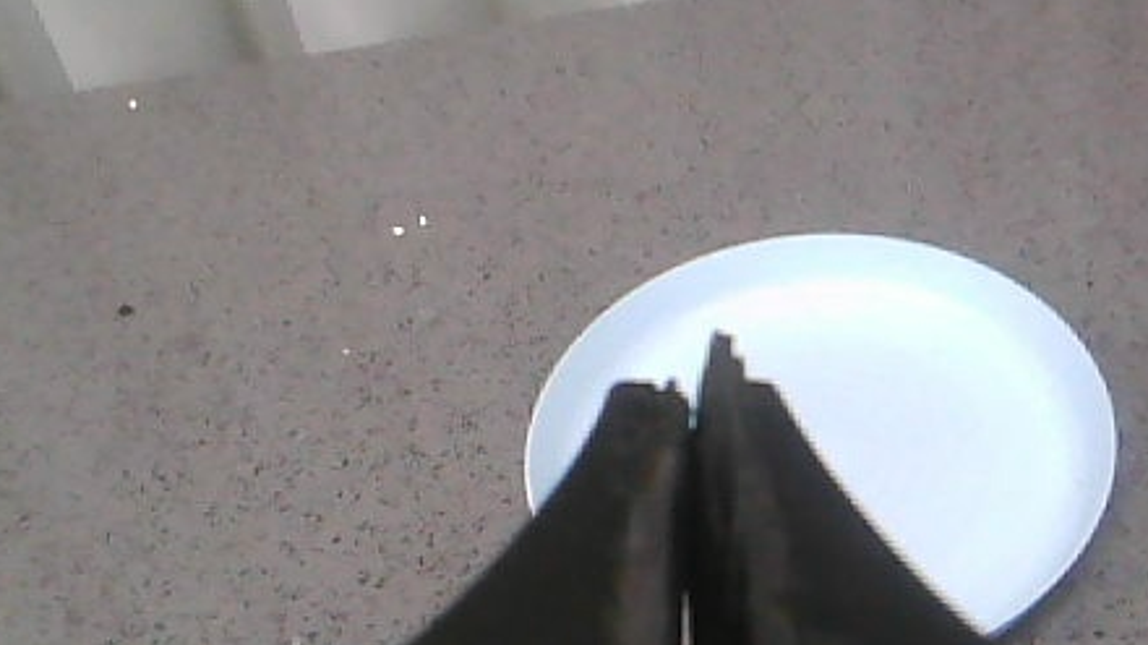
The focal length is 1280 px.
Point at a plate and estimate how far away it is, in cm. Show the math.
Location: (937, 385)
Endpoints: (579, 335), (1110, 480)
Apparent span = sqrt((1110 - 579)**2 + (480 - 335)**2) = 550 px
Actual span ~ 18.5 cm
Distance from the camera = focal length * actual span / apparent span = 1280 * 18.5 / 550 = 43.1 cm
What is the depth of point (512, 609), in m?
0.08
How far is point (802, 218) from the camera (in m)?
0.53
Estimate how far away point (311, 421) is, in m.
0.47
